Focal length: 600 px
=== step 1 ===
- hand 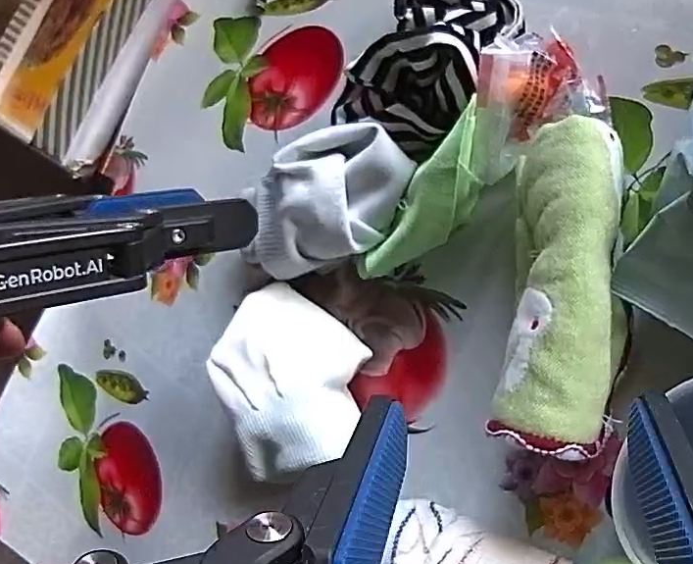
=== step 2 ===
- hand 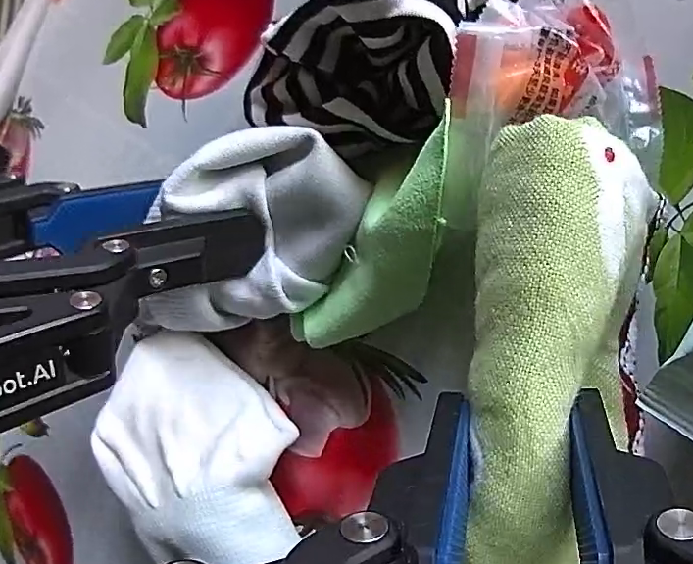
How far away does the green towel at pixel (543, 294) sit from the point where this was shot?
10.4 centimeters
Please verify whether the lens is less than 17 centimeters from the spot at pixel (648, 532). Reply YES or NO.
YES
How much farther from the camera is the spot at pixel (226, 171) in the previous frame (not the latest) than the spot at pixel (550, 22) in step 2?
21.2 centimeters
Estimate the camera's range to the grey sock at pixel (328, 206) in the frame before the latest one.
24.5 centimeters
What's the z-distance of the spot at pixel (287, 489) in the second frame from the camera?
19.8 centimeters
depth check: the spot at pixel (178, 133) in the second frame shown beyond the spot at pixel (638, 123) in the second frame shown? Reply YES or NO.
YES
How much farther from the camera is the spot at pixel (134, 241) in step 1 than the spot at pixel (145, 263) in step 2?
2.2 centimeters
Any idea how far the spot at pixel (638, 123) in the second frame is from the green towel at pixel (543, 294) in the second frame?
6.2 centimeters
